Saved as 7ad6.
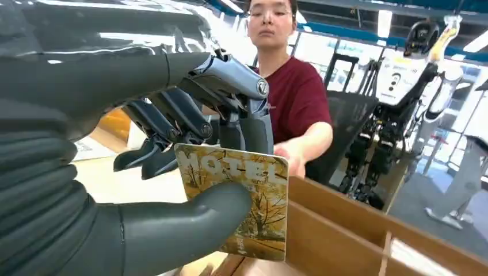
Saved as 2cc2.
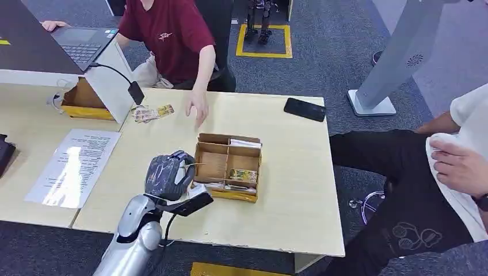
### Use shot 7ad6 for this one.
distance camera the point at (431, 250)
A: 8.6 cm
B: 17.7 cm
B

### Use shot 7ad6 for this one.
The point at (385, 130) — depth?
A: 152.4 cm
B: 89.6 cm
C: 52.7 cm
A

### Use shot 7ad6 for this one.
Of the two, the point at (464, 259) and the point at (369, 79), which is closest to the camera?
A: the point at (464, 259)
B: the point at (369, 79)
A

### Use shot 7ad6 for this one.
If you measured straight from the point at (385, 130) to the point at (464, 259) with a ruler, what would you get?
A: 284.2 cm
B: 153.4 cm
B

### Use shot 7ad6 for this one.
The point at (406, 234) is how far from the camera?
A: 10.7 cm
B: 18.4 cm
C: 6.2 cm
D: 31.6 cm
B

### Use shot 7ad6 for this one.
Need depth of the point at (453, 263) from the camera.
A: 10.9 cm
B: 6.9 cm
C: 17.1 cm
C

